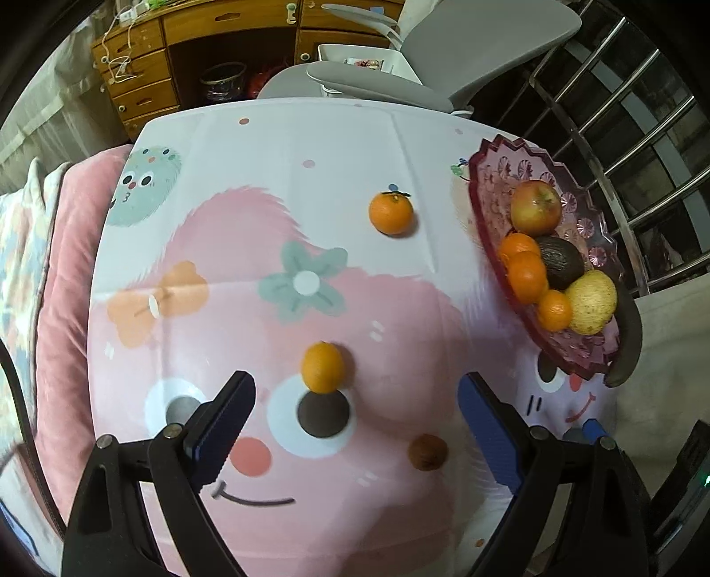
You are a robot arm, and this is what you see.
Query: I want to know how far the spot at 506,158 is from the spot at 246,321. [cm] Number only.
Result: 31.9
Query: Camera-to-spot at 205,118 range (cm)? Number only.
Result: 25.2
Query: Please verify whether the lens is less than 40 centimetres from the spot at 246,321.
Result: yes
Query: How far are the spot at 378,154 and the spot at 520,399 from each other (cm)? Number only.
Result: 30.4
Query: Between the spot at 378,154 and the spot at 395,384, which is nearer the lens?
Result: spot at 395,384
